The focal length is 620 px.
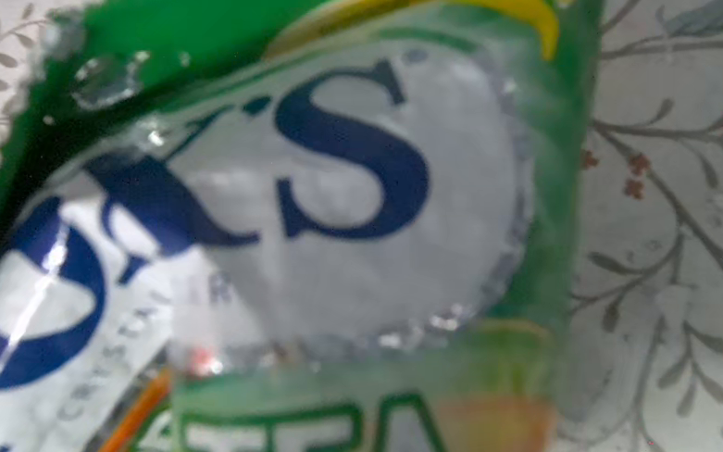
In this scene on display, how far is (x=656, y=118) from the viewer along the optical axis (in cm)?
13.2

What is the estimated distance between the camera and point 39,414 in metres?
0.073

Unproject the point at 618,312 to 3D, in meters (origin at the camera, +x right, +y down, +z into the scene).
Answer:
(0.055, 0.017, 0.140)

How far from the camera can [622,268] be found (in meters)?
0.138

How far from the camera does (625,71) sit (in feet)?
0.435

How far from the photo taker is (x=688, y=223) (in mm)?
134

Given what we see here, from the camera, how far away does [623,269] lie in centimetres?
13.8

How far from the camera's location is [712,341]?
13.6 cm

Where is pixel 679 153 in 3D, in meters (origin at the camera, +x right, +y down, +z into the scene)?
(0.065, -0.014, 0.132)

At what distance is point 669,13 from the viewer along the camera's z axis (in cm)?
12.9

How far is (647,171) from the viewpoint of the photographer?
0.134 m

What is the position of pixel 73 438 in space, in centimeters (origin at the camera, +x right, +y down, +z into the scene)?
(-3.6, 2.4, 7.6)
